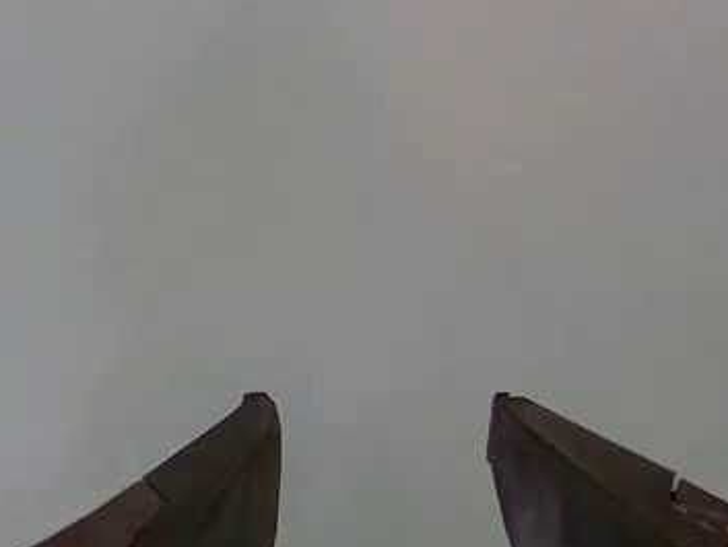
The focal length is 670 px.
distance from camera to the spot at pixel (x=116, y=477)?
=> approx. 19.1 cm
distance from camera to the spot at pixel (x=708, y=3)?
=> approx. 25.1 cm
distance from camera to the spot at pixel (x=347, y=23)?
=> approx. 23.3 cm
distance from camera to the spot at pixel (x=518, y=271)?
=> approx. 21.9 cm
